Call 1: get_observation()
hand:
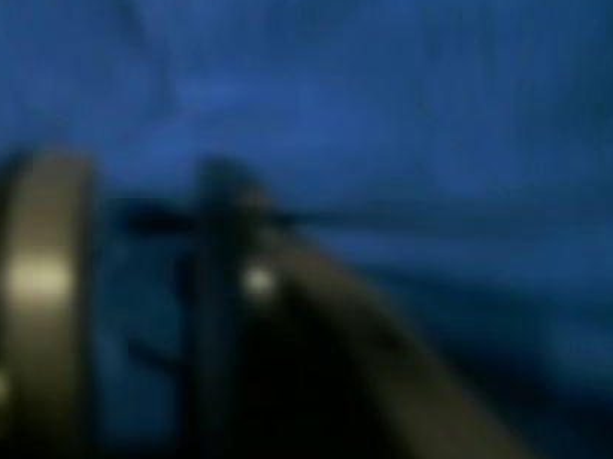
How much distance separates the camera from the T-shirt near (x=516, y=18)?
approximately 0.161 m
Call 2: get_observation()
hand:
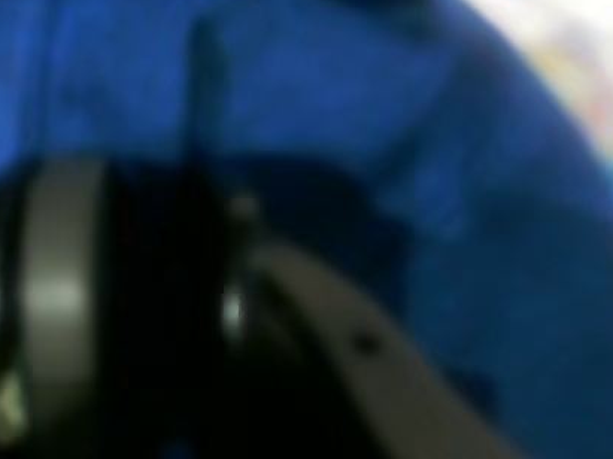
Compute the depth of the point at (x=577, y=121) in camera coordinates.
approximately 0.161 m
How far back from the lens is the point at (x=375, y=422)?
approximately 0.071 m
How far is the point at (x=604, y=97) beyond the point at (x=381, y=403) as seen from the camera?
approximately 0.091 m
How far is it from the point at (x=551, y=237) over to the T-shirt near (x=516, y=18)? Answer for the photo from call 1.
approximately 0.041 m
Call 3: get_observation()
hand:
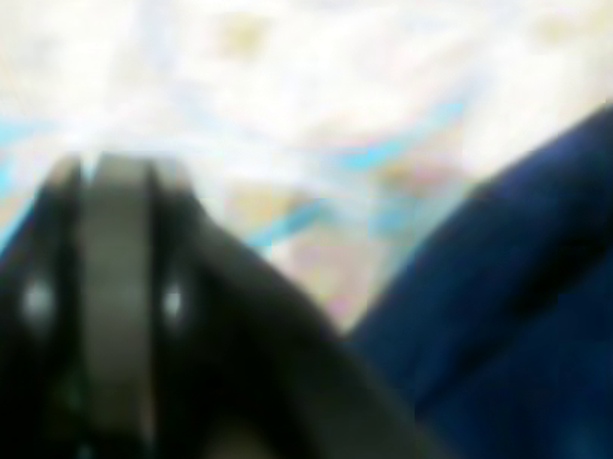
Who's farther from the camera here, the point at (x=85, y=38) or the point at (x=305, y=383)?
the point at (x=85, y=38)
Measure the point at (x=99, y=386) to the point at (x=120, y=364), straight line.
approximately 0.004 m
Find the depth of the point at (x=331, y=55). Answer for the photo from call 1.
approximately 0.158 m
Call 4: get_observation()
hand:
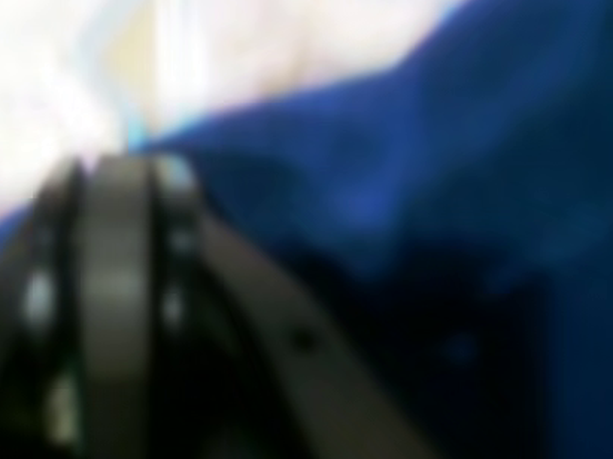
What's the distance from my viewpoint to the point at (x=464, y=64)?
approximately 0.123 m
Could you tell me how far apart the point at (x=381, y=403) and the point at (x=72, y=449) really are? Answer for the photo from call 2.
approximately 0.041 m
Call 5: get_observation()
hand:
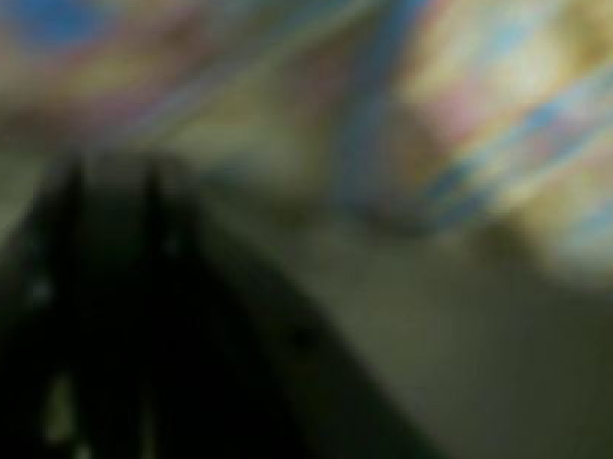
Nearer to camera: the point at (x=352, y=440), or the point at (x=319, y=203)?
the point at (x=352, y=440)
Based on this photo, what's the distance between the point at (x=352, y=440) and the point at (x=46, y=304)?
approximately 0.039 m
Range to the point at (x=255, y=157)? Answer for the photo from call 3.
approximately 0.200 m
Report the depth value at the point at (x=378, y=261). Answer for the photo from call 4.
approximately 0.120 m
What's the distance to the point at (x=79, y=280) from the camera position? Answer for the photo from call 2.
approximately 0.089 m
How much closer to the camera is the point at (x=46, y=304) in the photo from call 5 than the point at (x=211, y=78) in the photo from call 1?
0.067 m
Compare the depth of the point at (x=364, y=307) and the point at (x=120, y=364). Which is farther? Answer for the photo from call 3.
the point at (x=364, y=307)
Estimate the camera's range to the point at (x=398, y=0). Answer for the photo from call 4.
approximately 0.126 m
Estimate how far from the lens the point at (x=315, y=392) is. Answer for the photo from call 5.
approximately 0.074 m
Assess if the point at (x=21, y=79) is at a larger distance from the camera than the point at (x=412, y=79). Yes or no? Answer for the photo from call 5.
no
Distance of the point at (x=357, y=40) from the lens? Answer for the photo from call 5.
approximately 0.171 m
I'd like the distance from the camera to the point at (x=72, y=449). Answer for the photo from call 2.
approximately 0.094 m
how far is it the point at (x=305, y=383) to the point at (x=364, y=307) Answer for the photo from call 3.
approximately 0.120 m
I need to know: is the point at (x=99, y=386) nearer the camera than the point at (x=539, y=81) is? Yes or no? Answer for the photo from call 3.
yes
